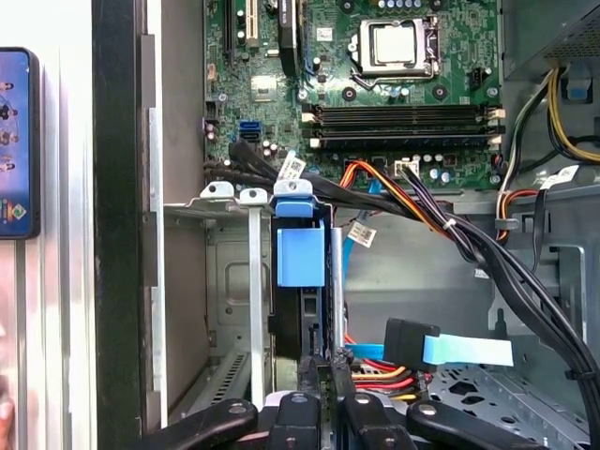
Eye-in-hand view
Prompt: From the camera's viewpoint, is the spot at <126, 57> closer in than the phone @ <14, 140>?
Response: Yes

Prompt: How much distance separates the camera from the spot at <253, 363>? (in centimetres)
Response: 17 centimetres

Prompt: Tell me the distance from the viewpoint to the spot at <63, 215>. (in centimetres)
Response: 33 centimetres

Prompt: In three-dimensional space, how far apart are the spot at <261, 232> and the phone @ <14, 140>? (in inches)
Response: 11 inches

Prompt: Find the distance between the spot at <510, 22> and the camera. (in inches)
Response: 12 inches

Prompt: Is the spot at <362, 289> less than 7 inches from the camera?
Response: No

